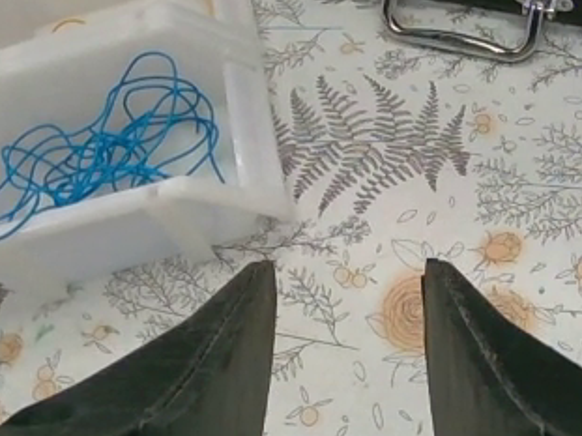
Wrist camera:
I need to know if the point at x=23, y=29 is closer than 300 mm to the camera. no
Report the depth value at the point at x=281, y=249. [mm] 421 mm, roughly.
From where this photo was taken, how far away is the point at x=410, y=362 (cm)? Depth: 37.2 cm.
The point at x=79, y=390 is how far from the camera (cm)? I'd say 8.6 cm.
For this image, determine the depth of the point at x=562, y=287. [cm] Depth: 36.8 cm.
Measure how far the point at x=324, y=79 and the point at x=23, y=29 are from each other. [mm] Looks like 228 mm.
